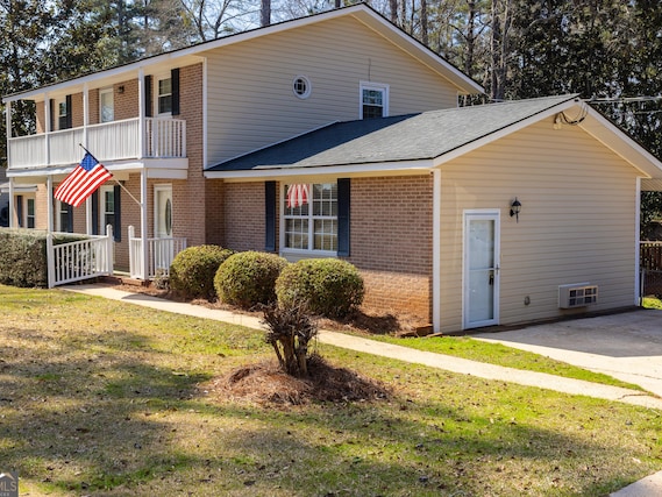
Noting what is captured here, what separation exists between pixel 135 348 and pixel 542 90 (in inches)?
1001

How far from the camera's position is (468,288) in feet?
45.4

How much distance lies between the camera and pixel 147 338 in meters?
11.7

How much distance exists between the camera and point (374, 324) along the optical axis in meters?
13.4

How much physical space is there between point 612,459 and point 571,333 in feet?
23.8

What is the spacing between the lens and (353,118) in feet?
68.5

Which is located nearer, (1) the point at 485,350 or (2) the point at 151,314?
(1) the point at 485,350

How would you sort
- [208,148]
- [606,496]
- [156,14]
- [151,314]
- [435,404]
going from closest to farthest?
[606,496], [435,404], [151,314], [208,148], [156,14]

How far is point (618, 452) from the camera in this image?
6.87 metres

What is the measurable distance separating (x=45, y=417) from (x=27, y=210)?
21707mm

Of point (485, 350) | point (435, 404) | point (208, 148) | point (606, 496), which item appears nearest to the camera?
point (606, 496)

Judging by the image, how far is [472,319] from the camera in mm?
14021

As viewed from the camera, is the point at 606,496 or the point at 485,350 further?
the point at 485,350

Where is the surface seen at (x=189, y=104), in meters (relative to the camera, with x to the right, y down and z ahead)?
(-3.45, -3.50, 18.45)

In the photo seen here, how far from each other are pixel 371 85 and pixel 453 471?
16.5 m

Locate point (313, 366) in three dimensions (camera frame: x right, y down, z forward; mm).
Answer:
(-200, 1345, 8724)

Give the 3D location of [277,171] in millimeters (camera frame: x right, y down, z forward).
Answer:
(-1122, -1609, 15958)

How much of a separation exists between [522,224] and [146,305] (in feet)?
24.7

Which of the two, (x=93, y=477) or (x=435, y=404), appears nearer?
(x=93, y=477)

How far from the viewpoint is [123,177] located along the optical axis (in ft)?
66.9

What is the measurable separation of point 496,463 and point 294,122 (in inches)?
566

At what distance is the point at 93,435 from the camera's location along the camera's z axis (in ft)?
22.5

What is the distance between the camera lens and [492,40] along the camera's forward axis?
30.1m
